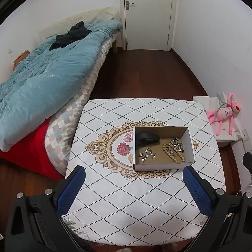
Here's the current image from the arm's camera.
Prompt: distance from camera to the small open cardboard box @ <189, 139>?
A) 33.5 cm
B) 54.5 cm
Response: A)

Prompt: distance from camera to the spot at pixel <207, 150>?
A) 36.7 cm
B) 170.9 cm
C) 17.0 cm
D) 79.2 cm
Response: A)

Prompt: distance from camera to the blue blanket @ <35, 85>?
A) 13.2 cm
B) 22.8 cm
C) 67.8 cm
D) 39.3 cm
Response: D)

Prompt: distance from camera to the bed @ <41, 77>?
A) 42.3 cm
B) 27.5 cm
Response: A)

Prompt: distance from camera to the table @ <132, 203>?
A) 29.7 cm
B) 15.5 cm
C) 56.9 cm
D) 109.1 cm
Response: A)

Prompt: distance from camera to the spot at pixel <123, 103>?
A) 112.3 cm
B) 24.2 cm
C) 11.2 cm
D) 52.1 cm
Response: D)

